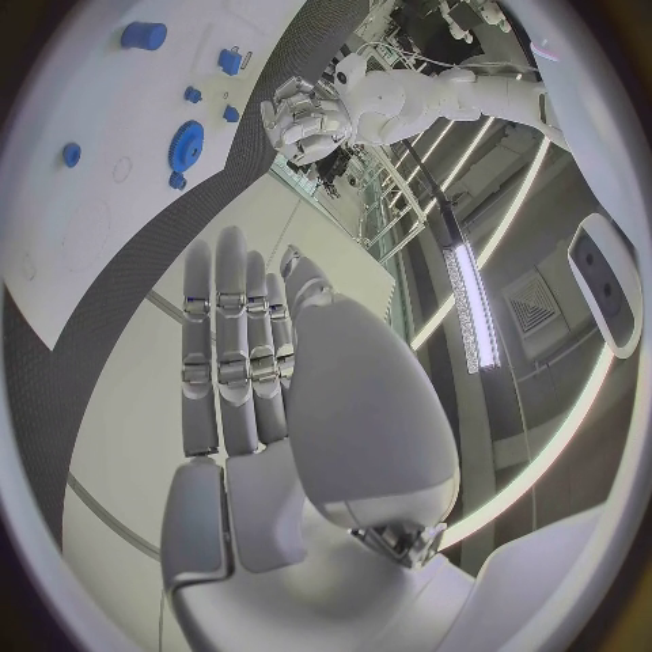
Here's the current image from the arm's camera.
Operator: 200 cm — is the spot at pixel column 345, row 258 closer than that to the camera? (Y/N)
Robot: Y
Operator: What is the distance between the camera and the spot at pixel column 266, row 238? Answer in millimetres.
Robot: 1172 mm
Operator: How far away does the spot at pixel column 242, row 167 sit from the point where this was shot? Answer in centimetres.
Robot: 39.3 cm
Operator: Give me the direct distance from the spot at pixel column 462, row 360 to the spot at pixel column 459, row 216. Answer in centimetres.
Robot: 258.8 cm
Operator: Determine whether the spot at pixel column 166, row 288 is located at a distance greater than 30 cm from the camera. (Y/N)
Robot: Y
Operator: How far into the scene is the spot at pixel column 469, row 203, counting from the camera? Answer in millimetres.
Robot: 2579 mm
